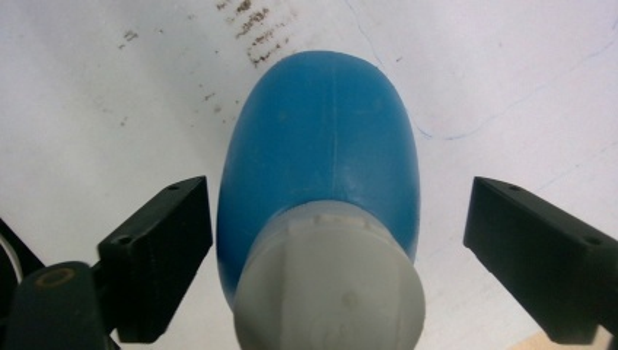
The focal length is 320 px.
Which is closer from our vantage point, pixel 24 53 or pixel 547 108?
pixel 24 53

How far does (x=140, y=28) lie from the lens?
0.211 m

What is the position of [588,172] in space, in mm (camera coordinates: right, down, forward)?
(221, -2, 247)

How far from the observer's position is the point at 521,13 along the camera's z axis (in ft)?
0.721

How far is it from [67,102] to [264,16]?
0.492 feet

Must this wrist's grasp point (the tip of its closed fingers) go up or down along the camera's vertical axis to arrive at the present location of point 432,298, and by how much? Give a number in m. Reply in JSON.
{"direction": "down", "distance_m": 0.095}

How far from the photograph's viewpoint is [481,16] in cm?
21.9

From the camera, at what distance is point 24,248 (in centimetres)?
24.8

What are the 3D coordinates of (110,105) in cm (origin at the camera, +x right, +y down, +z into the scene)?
(-13.9, -4.9, 22.1)

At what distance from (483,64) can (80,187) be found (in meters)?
0.308

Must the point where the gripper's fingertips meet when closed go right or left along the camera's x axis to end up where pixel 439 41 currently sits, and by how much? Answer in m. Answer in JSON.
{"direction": "right", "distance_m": 0.084}

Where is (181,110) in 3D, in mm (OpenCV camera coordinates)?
(-90, -47, 224)

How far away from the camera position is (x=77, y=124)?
223 millimetres

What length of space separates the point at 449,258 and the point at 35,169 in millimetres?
324

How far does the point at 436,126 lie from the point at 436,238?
90 mm

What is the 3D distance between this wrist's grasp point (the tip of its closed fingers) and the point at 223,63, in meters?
0.152

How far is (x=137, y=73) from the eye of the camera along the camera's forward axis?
8.57 inches

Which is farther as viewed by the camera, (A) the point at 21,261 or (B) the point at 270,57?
(A) the point at 21,261

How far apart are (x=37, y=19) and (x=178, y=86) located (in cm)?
9.8

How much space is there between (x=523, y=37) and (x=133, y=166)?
0.297 m

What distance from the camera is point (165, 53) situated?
216 mm

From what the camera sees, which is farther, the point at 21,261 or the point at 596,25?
the point at 21,261

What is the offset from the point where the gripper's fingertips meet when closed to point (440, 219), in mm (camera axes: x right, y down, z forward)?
(97, 26, 138)

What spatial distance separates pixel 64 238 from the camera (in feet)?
0.790

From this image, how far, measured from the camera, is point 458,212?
0.250m
